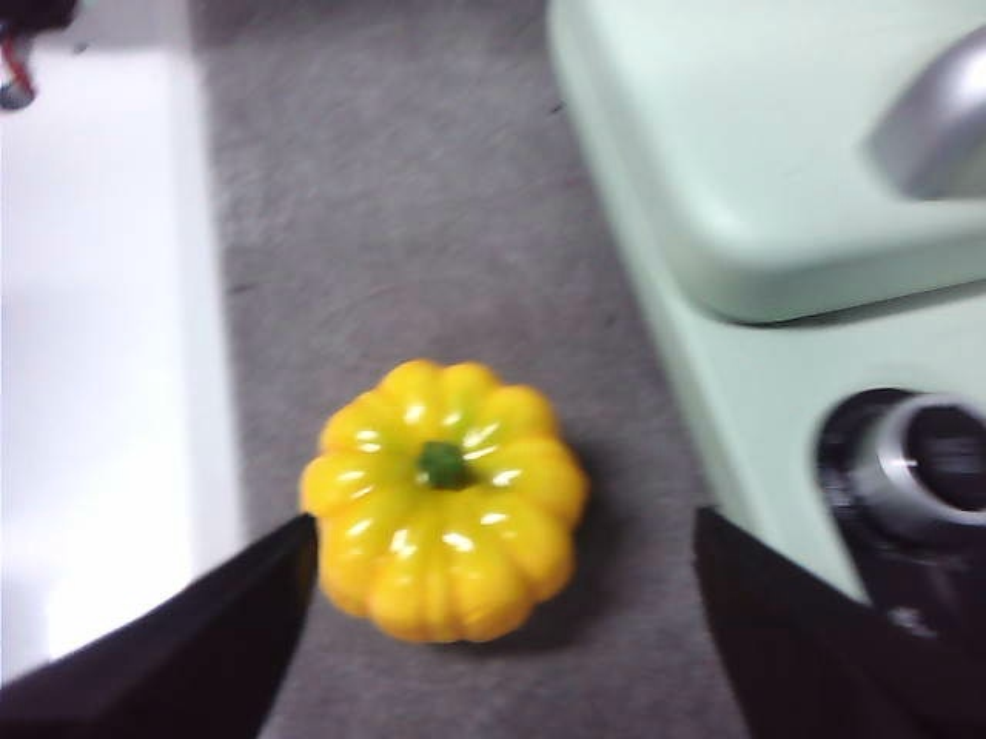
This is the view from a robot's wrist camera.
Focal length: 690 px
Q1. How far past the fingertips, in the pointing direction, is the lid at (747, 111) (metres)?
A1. About 0.103 m along the axis.

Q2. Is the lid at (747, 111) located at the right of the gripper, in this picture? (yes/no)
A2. yes

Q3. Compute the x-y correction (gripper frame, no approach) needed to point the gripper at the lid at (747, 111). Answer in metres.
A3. Move the gripper 0.067 m to the right and 0.068 m up.

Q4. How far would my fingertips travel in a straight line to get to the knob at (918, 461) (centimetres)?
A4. 10.5 cm, roughly.

